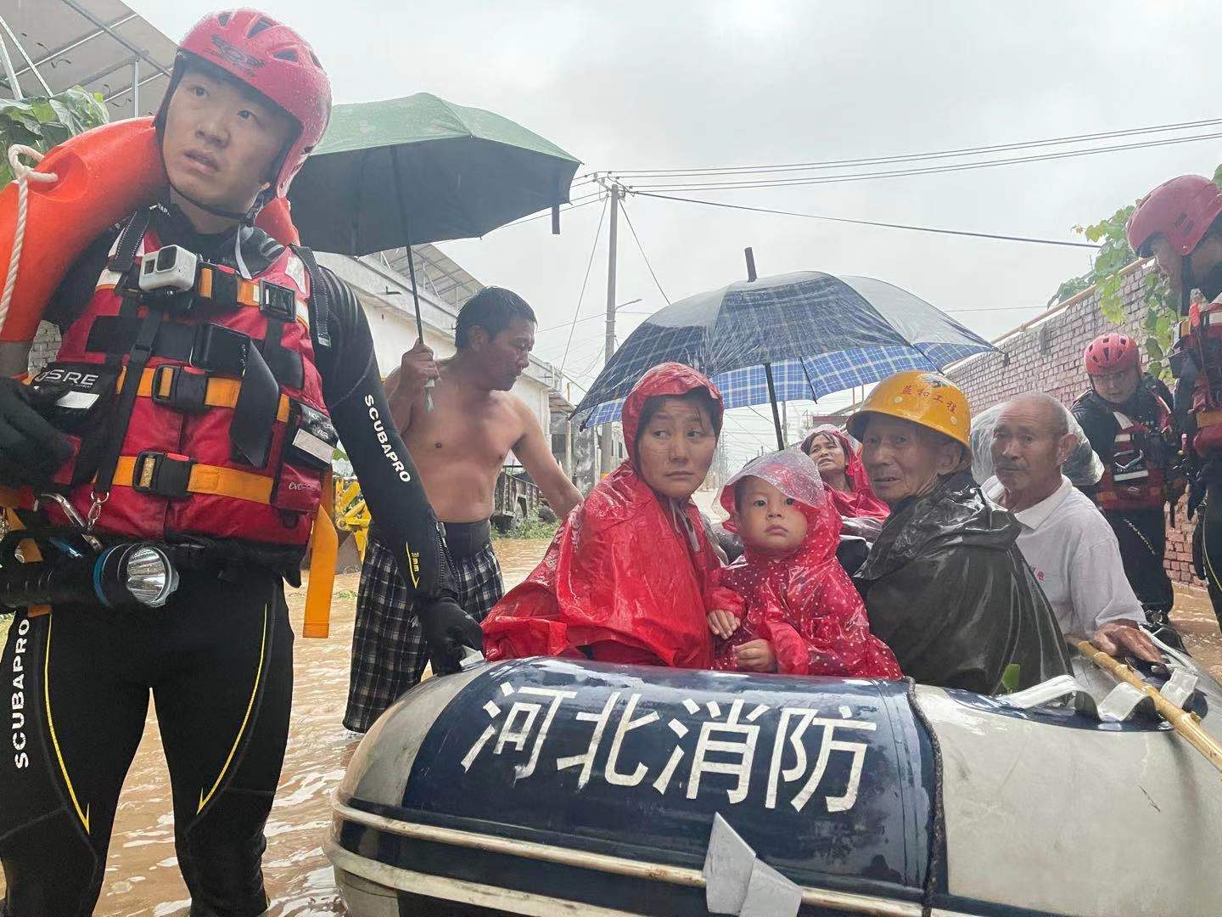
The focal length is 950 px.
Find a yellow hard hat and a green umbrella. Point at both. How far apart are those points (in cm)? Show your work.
Yellow hard hat: at (918, 405), depth ≈ 208.7 cm
Green umbrella: at (423, 177), depth ≈ 292.8 cm
Offset in the image plane ≈ 146.7 cm
Depth offset = 292.8 - 208.7 = 84.1 cm
Straight-line distance = √(offset in the image plane² + depth offset²) = √(146.7² + 84.1²) = 169.1 cm
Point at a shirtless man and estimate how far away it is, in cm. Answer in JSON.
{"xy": [450, 484], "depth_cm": 279.4}
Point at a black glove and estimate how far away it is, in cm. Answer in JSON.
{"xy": [447, 633], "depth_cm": 180.5}
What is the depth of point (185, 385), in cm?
149.2
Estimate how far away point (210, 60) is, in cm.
155.8
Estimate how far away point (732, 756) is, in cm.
142.2
